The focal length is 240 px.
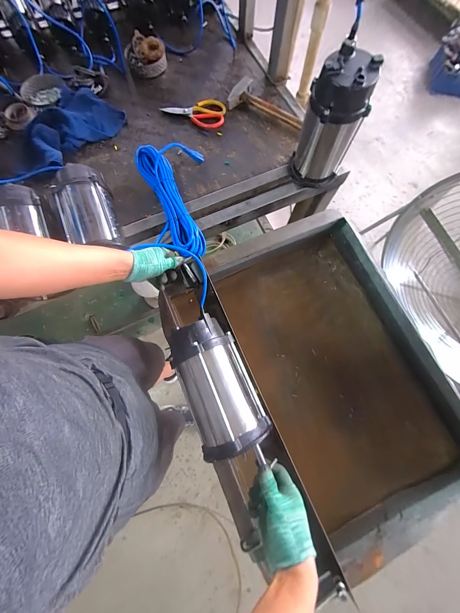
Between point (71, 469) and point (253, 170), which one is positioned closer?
point (71, 469)

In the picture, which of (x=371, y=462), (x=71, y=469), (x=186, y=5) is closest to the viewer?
(x=71, y=469)

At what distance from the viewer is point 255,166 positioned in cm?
71.0

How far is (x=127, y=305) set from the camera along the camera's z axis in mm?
1420

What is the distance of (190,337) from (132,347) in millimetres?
225

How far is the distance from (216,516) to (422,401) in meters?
1.078

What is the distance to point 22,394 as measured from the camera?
248mm

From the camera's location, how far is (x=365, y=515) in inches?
21.75

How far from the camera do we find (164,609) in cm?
108.4

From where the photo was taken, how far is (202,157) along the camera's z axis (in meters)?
0.697

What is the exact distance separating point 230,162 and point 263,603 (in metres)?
0.915

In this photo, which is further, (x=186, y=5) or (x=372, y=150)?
(x=372, y=150)

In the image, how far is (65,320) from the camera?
1.332 meters

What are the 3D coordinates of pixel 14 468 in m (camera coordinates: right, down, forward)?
(-0.189, 0.142, 0.207)

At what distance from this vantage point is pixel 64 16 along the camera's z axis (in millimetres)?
770

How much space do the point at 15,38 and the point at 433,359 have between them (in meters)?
1.638

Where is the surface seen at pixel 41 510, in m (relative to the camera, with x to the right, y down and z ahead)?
(-0.172, 0.186, 0.215)

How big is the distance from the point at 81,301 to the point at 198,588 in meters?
1.536

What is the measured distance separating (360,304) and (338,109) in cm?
52.0

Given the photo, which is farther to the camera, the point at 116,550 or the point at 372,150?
the point at 372,150

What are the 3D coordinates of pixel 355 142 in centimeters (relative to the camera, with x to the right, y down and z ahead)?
(89.0, -116.4, 167.3)

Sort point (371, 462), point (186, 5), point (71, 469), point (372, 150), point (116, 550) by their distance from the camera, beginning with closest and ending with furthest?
point (71, 469) → point (371, 462) → point (186, 5) → point (116, 550) → point (372, 150)

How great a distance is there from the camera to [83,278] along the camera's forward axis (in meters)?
0.430
